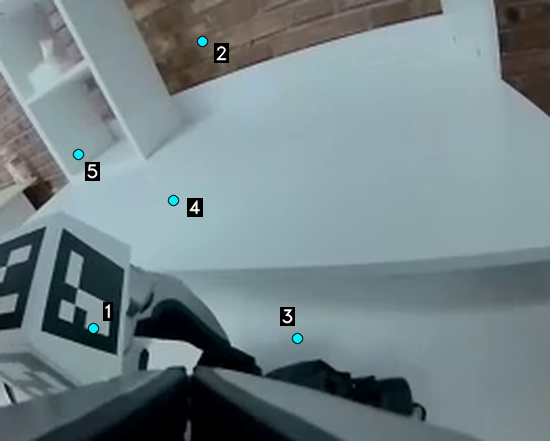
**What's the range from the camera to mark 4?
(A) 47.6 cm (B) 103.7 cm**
A

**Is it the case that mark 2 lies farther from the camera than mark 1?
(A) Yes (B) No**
A

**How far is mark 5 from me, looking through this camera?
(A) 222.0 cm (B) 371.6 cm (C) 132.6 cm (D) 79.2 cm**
D

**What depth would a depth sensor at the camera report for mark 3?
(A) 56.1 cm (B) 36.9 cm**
B

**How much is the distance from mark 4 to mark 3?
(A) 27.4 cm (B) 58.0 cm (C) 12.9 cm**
A

